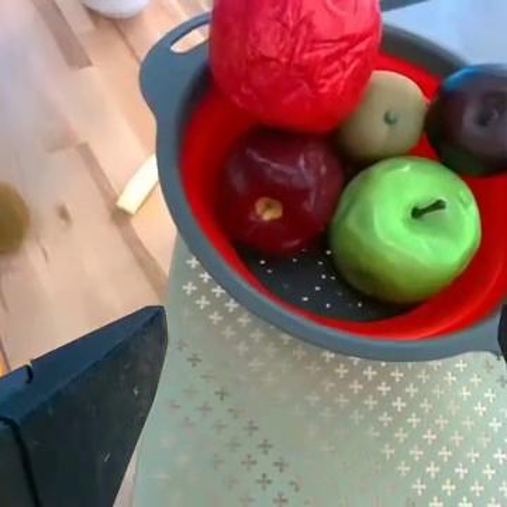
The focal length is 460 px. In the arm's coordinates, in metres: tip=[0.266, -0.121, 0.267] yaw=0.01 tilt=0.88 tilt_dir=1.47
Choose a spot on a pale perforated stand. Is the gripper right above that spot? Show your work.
Pale perforated stand: at (318, 421)
Going straight down, the gripper lands at: (284, 424)
Error right in the image ≈ 0.018 m
Error up in the image ≈ 0.002 m
Image right, in the arm's axes = (cos(yaw), sin(yaw)) = (cos(0.01), sin(0.01)) = (1.000, 0.010)
Image up, in the arm's axes = (-sin(yaw), cos(yaw)) = (-0.010, 1.000)
Move = error right · image right + error up · image up = 0.018 · (1.000, 0.010) + 0.002 · (-0.010, 1.000) = (0.018, 0.002) m
Target = tip + move = (0.266, -0.121) + (0.018, 0.002) = (0.284, -0.119) m
Length of the move = √(0.018² + 0.002²) = 0.018 m
Lined up (within 0.02 m)? 0.018 < 0.02, so yes
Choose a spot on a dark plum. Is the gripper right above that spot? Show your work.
Dark plum: at (493, 116)
Going straight down, the gripper lands at: (284, 424)
Error right in the image ≈ 0.085 m
Error up in the image ≈ 0.123 m
Image right, in the arm's axes = (cos(yaw), sin(yaw)) = (cos(0.01), sin(0.01)) = (1.000, 0.010)
Image up, in the arm's axes = (-sin(yaw), cos(yaw)) = (-0.010, 1.000)
Move = error right · image right + error up · image up = 0.085 · (1.000, 0.010) + 0.123 · (-0.010, 1.000) = (0.084, 0.124) m
Target = tip + move = (0.266, -0.121) + (0.084, 0.124) = (0.350, 0.003) m
Length of the move = √(0.084² + 0.124²) = 0.150 m
Lined up (within 0.02 m)? 0.150 ≥ 0.02, so no
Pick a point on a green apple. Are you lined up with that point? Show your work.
Green apple: at (404, 230)
Going straight down, the gripper lands at: (284, 424)
Error right in the image ≈ 0.050 m
Error up in the image ≈ 0.079 m
Image right, in the arm's axes = (cos(yaw), sin(yaw)) = (cos(0.01), sin(0.01)) = (1.000, 0.010)
Image up, in the arm's axes = (-sin(yaw), cos(yaw)) = (-0.010, 1.000)
Move = error right · image right + error up · image up = 0.050 · (1.000, 0.010) + 0.079 · (-0.010, 1.000) = (0.049, 0.080) m
Target = tip + move = (0.266, -0.121) + (0.049, 0.080) = (0.315, -0.041) m
Length of the move = √(0.049² + 0.080²) = 0.094 m
Lined up (within 0.02 m)? 0.094 ≥ 0.02, so no
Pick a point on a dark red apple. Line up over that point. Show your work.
Dark red apple: at (280, 190)
Going straight down, the gripper lands at: (284, 424)
Error right in the image ≈ -0.011 m
Error up in the image ≈ 0.093 m
Image right, in the arm's axes = (cos(yaw), sin(yaw)) = (cos(0.01), sin(0.01)) = (1.000, 0.010)
Image up, in the arm's axes = (-sin(yaw), cos(yaw)) = (-0.010, 1.000)
Move = error right · image right + error up · image up = -0.011 · (1.000, 0.010) + 0.093 · (-0.010, 1.000) = (-0.012, 0.093) m
Target = tip + move = (0.266, -0.121) + (-0.012, 0.093) = (0.254, -0.028) m
Length of the move = √((-0.012)² + 0.093²) = 0.094 m
Lined up already (within 0.02 m)? 0.094 ≥ 0.02, so no
